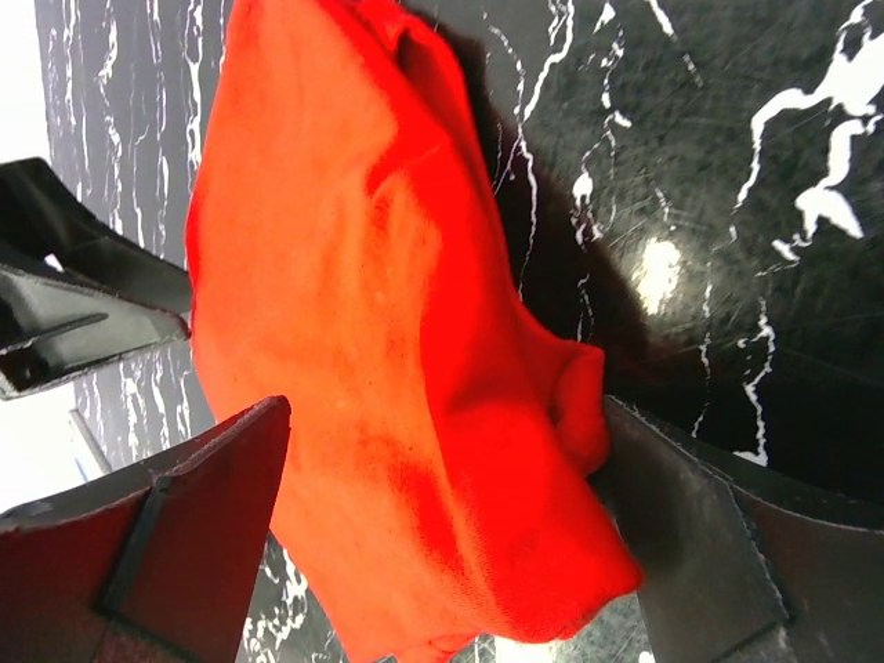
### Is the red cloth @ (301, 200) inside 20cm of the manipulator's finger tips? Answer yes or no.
yes

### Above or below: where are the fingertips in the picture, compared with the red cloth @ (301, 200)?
below

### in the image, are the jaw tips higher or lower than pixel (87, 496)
higher

